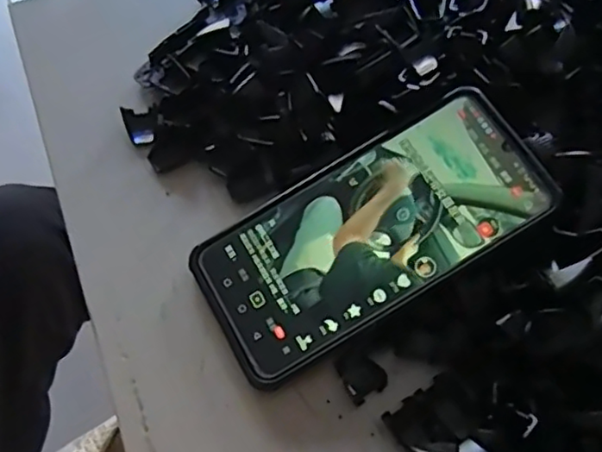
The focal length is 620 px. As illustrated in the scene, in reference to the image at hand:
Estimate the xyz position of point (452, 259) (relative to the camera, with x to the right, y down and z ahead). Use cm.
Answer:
(7.0, 1.5, 28.8)

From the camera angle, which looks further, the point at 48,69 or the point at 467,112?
the point at 48,69

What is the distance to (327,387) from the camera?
0.962 feet

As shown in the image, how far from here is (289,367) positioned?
28.3cm

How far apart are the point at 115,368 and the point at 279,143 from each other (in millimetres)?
142

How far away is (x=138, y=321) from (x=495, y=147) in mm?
193

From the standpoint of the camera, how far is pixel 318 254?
0.975 ft

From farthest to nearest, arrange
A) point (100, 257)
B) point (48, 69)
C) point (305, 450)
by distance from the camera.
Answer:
point (48, 69) → point (100, 257) → point (305, 450)

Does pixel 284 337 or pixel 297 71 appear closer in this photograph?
pixel 284 337

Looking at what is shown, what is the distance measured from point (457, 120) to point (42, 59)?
0.789 feet

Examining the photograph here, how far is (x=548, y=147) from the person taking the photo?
0.304m

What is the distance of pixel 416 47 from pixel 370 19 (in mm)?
39

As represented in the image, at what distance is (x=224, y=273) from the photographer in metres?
0.300

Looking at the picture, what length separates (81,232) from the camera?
31.5cm

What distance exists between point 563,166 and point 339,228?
0.370 ft

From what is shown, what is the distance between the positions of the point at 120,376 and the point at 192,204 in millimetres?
96

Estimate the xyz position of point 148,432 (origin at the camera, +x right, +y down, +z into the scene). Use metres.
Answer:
(-0.070, 0.094, 0.282)

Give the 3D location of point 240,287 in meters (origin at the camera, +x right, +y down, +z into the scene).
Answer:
(-0.029, 0.030, 0.297)

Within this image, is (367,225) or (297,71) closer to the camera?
(367,225)

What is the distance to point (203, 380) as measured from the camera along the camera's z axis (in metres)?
0.294

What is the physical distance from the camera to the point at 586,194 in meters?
0.294

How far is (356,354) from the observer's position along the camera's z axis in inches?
11.70

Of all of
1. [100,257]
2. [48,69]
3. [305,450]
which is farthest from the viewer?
[48,69]
